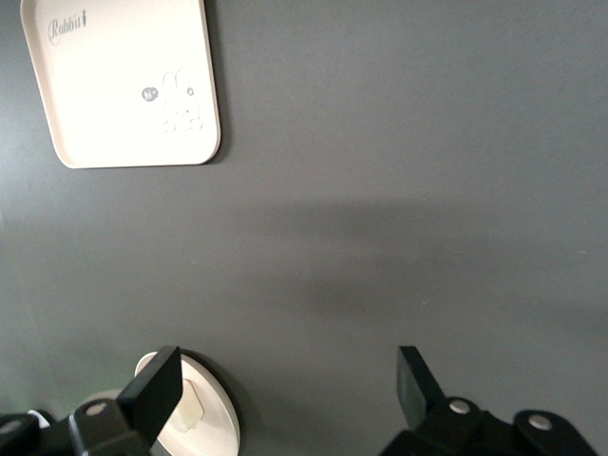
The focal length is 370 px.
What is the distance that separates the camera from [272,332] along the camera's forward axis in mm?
428

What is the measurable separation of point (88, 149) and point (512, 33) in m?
0.501

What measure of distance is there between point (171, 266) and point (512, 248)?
392mm

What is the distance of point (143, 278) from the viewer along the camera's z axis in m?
0.516

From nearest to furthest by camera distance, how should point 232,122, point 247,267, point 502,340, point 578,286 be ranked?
1. point 578,286
2. point 502,340
3. point 232,122
4. point 247,267

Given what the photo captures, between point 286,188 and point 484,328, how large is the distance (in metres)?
0.218

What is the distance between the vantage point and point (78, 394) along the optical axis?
727mm

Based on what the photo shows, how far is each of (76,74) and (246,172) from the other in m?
0.283

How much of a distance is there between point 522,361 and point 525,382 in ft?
0.066

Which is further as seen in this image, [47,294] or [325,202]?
[47,294]

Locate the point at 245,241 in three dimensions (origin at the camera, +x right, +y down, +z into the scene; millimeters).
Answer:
(-68, 14, 409)

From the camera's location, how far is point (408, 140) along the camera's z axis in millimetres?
297

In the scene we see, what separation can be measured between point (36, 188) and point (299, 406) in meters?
0.533

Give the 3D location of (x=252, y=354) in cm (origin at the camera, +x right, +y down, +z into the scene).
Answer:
(-6.7, 15.5, 45.4)

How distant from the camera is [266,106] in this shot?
350 mm

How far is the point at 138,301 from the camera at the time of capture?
0.539m

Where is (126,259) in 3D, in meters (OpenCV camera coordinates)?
(-0.257, 0.044, 0.524)

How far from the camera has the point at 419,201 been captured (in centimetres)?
30.6

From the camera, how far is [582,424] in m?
0.293

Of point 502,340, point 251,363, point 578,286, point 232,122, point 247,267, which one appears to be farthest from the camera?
point 251,363

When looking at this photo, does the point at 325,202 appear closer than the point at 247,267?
Yes

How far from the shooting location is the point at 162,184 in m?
0.447

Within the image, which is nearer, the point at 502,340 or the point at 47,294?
the point at 502,340
